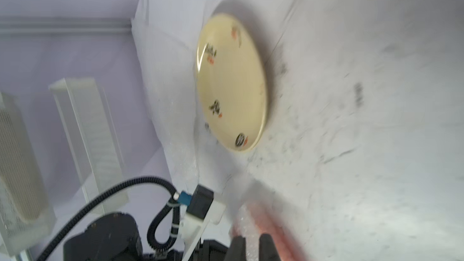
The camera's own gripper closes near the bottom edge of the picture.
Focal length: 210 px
Question: My fingers vs the cream plate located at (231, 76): how far apart, left to right in centimeters?
Answer: 2.6 cm left.

Question: What's the depth to the cream plate in centimeters?
Answer: ~27.6 cm.

Question: What up/down adjustment of the end effector, in its own frame, centers it on the cream plate in centimeters?
Answer: 2.0 cm up.

